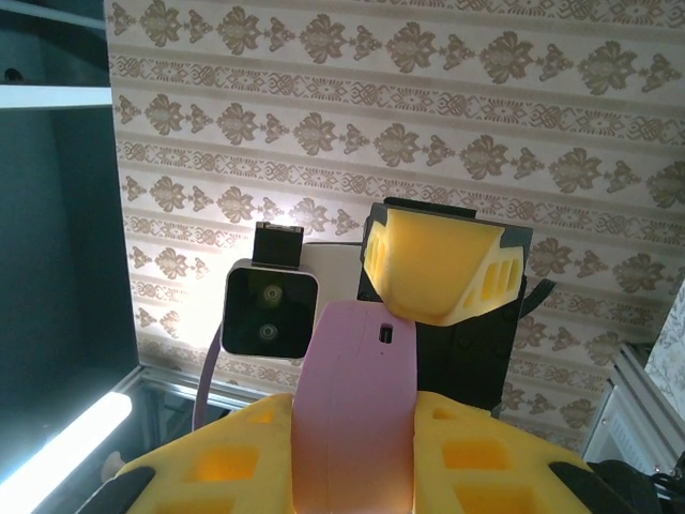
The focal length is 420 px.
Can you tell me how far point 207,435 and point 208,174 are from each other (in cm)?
74.0

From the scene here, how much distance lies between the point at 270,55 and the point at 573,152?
488 mm

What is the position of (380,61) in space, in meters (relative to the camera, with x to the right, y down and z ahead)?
(0.053, -0.295, 0.629)

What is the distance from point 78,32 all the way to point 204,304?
9.010ft

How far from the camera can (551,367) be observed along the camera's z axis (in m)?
0.738

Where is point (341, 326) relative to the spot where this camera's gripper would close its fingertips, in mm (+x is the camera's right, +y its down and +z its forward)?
(-2, -19, 7)

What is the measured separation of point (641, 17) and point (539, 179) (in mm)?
235

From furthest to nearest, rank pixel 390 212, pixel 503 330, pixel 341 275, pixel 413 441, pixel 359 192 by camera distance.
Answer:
1. pixel 359 192
2. pixel 341 275
3. pixel 503 330
4. pixel 390 212
5. pixel 413 441

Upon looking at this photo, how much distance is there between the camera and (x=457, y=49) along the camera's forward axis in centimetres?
60.1

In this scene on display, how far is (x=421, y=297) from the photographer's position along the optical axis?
10.6 centimetres

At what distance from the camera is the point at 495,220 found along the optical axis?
26.54 inches

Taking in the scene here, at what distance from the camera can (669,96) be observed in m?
0.565

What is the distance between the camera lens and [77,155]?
8.539ft

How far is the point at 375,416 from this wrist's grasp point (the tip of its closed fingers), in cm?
1.4

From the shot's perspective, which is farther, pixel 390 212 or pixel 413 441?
pixel 390 212

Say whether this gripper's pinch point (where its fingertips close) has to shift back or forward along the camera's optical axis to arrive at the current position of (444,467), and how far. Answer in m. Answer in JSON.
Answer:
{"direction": "back", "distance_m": 0.030}

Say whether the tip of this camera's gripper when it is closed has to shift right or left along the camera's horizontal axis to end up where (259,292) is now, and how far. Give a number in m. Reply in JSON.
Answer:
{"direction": "left", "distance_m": 0.040}

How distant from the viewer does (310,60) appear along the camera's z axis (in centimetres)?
64.9

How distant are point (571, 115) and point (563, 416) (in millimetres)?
530

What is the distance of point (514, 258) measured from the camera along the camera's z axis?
13.5cm

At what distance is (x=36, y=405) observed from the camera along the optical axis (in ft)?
8.906

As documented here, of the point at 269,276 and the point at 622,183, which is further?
the point at 622,183

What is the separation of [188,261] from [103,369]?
2952 mm

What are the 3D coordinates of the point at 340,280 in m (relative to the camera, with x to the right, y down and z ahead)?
(-0.002, 0.011, 0.201)

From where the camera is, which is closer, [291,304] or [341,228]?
[291,304]

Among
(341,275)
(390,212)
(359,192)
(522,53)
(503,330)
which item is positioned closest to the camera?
(390,212)

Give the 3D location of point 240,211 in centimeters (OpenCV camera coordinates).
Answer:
(-19.3, -8.3, 76.6)
